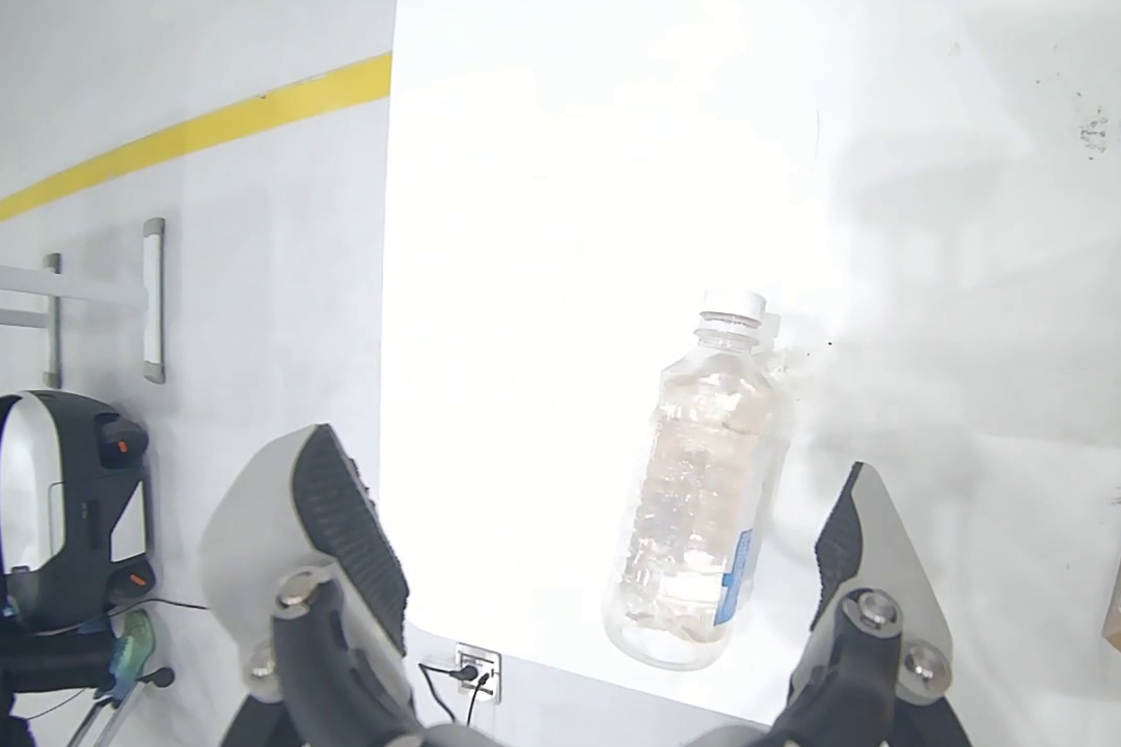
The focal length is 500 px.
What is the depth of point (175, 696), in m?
1.500
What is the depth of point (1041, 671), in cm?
22.6
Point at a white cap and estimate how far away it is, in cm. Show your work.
Location: (746, 306)
Edge pixels: (703, 300), (764, 311)
Size in pixels = sqrt((764 - 703)**2 + (311 - 300)**2) = 62 px
Real size ~ 2.8 cm
Distance = focal length * real size / size in pixels = 500 * 2.8 / 62 = 22.6 cm
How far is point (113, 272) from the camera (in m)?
1.479
